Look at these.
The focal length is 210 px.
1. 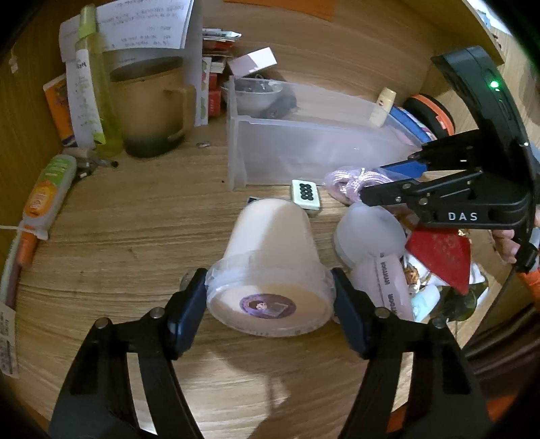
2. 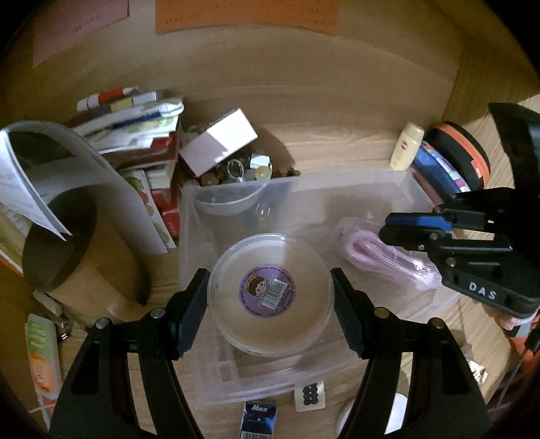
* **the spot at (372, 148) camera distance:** 13 inches.
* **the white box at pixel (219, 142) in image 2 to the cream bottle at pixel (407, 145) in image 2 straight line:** 12 inches.
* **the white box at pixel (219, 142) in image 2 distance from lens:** 7 inches.
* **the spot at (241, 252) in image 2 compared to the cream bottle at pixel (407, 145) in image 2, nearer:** The spot at (241, 252) in image 2.
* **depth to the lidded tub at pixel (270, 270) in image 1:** 3 inches.
